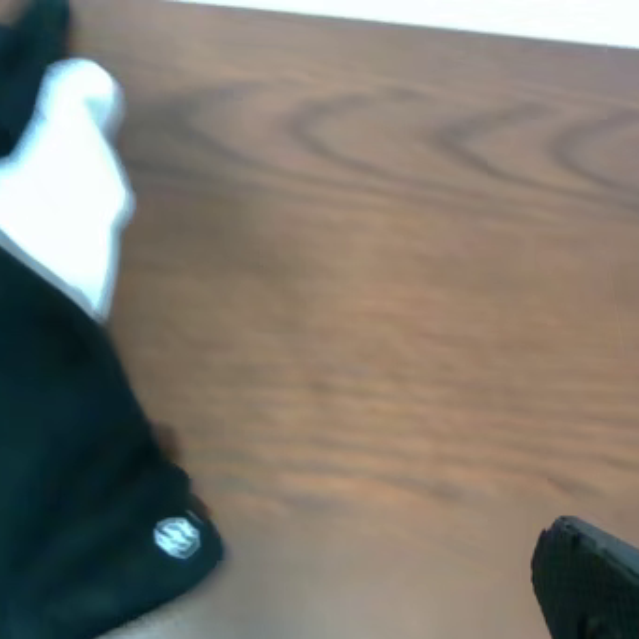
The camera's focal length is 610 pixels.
If you stood in front of the camera, facing it, which way, left or right, would you turn your head to look straight at the cloth located at (58, 176)? Right.
Suppose the lens faces north horizontally: is the cloth located at (58, 176) more to the west or east of the image centre? West.
